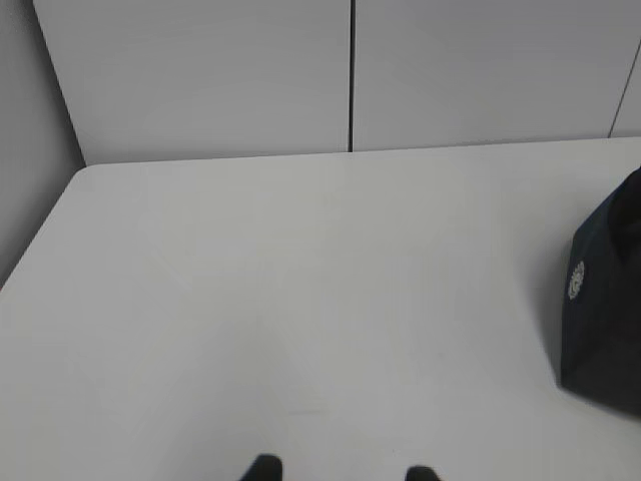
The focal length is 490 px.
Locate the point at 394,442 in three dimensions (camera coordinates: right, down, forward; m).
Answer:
(0.055, 0.162, 0.370)

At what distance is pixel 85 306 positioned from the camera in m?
0.48

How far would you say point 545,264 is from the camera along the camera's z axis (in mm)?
505

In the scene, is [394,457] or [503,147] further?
[503,147]

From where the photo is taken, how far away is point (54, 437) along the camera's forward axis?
14.85 inches

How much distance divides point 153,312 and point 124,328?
2.9cm

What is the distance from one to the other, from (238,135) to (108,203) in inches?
7.39

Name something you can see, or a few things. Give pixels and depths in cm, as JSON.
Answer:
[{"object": "small round pale label", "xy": [578, 282], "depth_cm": 42.6}]

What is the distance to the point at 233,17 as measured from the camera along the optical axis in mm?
571

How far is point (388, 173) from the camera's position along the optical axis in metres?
0.64

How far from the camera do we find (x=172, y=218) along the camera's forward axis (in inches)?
22.76

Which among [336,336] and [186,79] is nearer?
[336,336]

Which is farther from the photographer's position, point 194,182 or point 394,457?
point 194,182

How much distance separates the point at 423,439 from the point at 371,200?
29.3 centimetres

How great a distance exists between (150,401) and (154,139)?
1.247 feet

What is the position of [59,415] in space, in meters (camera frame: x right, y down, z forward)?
(-0.206, 0.150, 0.392)

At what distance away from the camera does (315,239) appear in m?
0.55

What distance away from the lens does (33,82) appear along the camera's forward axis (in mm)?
577
